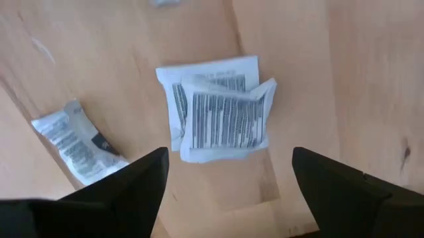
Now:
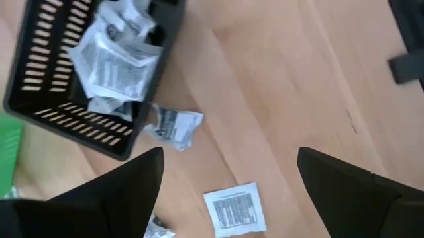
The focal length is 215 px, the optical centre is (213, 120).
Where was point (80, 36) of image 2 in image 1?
out of view
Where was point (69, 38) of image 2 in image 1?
out of view
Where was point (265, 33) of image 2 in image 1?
out of view
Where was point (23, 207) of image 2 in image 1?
on the gripper
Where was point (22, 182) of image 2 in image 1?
out of view
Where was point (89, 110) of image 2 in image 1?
out of view
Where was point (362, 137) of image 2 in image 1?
out of view
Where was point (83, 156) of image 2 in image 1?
out of view
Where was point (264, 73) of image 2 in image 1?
out of view
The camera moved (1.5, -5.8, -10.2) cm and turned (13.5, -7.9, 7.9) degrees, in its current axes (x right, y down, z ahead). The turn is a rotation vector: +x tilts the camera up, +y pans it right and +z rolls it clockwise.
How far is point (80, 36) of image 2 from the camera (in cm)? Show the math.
Match in image 1: out of view, so can't triangulate
Depth ≈ 20.5 cm
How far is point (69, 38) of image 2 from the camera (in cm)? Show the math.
Match in image 1: out of view, so can't triangulate
Depth ≈ 19.6 cm
